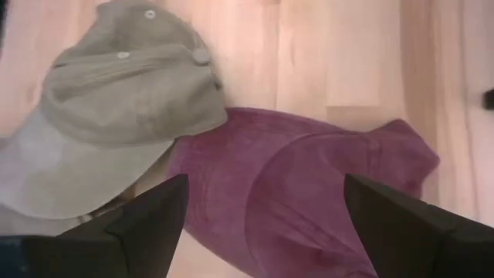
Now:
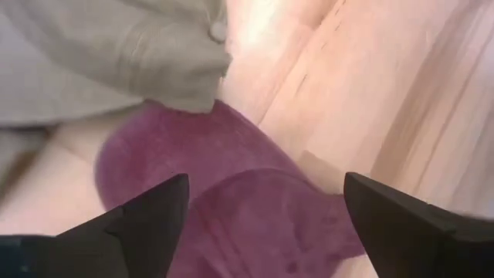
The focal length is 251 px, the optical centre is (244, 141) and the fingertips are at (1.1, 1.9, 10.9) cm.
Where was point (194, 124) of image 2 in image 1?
[219, 136]
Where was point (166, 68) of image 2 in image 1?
[171, 108]
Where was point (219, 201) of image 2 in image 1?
[267, 183]
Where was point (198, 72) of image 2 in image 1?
[194, 96]
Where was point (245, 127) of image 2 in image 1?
[262, 115]
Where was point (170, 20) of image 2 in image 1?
[157, 71]
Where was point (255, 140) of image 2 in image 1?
[277, 121]
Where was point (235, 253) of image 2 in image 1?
[302, 219]
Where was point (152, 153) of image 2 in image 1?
[200, 174]
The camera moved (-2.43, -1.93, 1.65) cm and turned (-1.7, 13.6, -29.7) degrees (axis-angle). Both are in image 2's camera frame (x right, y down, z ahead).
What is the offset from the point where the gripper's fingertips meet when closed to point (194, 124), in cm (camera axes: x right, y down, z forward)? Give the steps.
Same point in image 1: (219, 136)
Lens distortion: small
Corrected for the turn = (219, 136) rotated by (1.7, -13.6, 29.7) degrees = (167, 100)
Parallax in x = 167 - 194 = -27 px
Pixels from centre = 167 - 244 = -77 px
Depth = (focal length * move right - pixels from centre * move ahead) / parallax = (251 * (-2.43) - (-77) * 1.65) / (-27) = (-609.93 - (-127.05)) / (-27) = -482.88 / (-27) = 17.9 cm
Right of the camera = (x - centre x) * depth / focal length = (194 - 244) * 17.9 / 251 = -3.6 cm
Down from the camera = (y - centre y) * depth / focal length = (124 - 141) * 17.9 / 251 = -1.2 cm
Offset = (right, down, depth) - fingertips = (-3.6, -1.2, 17.9) - (1.1, 1.9, 10.9) = (-4.7, -3.1, 7.0) cm
Would closing now pinch that exact spot? no
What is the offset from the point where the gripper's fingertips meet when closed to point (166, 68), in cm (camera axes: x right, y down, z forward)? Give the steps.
Same point in image 1: (171, 108)
Lens distortion: small
Corrected for the turn = (171, 108) rotated by (1.7, -13.6, 29.7) degrees = (134, 46)
Parallax in x = 134 - 166 = -32 px
Pixels from centre = 134 - 244 = -110 px
Depth = (focal length * move right - pixels from centre * move ahead) / parallax = (251 * (-2.43) - (-110) * 1.65) / (-32) = (-609.93 - (-181.5)) / (-32) = -428.43 / (-32) = 13.4 cm
Right of the camera = (x - centre x) * depth / focal length = (166 - 244) * 13.4 / 251 = -4.2 cm
Down from the camera = (y - centre y) * depth / focal length = (68 - 141) * 13.4 / 251 = -3.9 cm
Offset = (right, down, depth) - fingertips = (-4.2, -3.9, 13.4) - (1.1, 1.9, 10.9) = (-5.3, -5.8, 2.5) cm
Would closing now pinch that exact spot? no
